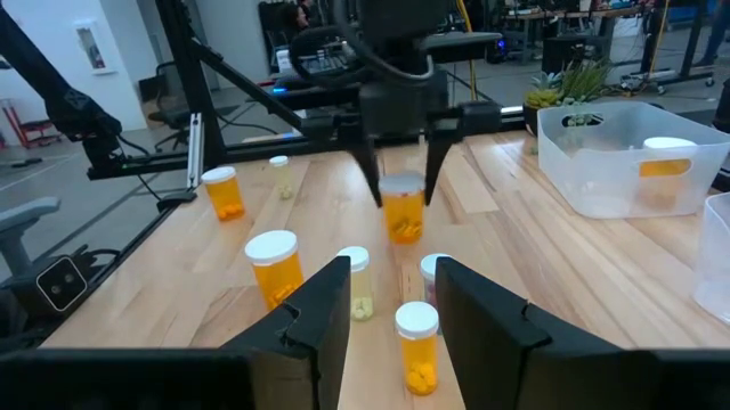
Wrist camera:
Question: From the wrist camera view, how far is the small bottle @ column 361, row 288 from the fingertips in centimeters? Leave out the unit.
Answer: 19.9

Question: Suppose you drive the end effector forward by 14 cm. Would you still come up short of the white cap @ column 416, row 314?
Answer: no

Question: How far is the white cap @ column 416, row 314 displaced vertically from the end effector's aim, in the end effector frame in centimeters? Leave out the unit. Use signs: + is down.
Answer: +8.9

